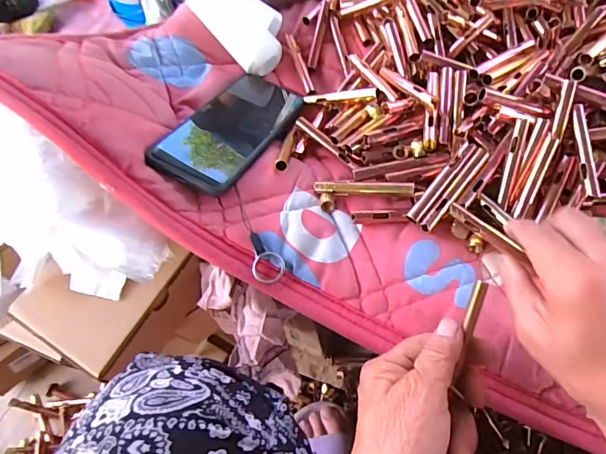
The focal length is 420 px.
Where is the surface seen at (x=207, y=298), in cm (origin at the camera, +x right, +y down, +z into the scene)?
(-9.5, 7.2, 44.2)

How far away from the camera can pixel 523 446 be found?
1.805ft

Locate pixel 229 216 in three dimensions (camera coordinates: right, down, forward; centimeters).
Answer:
(-5.9, -1.0, 35.3)

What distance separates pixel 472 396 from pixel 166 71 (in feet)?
1.34

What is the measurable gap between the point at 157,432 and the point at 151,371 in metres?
0.04

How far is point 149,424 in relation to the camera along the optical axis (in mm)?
233

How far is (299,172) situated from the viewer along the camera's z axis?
371 millimetres

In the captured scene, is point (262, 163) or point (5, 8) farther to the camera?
point (5, 8)

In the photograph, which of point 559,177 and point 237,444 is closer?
point 237,444

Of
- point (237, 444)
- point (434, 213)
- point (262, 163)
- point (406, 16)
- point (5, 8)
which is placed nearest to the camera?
point (237, 444)

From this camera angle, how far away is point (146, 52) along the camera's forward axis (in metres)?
0.46

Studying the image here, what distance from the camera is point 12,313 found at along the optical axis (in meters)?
0.44

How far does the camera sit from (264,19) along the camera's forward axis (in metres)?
0.43

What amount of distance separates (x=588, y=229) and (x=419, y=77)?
8.92 inches

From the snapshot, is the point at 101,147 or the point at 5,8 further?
the point at 5,8

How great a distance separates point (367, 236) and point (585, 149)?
0.620ft

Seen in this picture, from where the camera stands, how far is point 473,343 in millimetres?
252

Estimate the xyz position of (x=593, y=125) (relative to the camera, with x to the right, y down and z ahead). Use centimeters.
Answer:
(26.0, -9.1, 35.1)

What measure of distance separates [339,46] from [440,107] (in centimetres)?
15.7

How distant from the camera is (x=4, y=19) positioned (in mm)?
1412

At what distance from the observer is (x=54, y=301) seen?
0.46 meters

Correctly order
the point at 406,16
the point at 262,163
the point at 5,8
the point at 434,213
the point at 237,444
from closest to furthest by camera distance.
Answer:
the point at 237,444 < the point at 434,213 < the point at 262,163 < the point at 406,16 < the point at 5,8

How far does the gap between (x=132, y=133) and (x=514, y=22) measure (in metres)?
0.38
